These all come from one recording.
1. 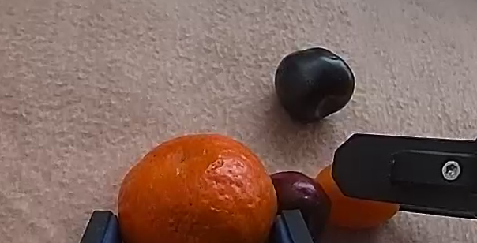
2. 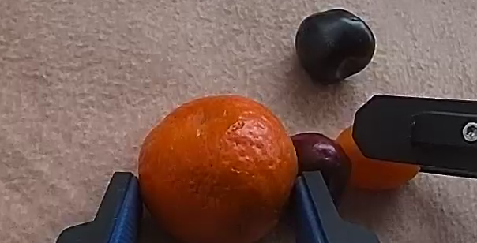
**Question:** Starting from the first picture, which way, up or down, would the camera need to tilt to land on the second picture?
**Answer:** Down.

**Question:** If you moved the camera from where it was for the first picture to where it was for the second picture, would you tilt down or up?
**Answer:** Down.

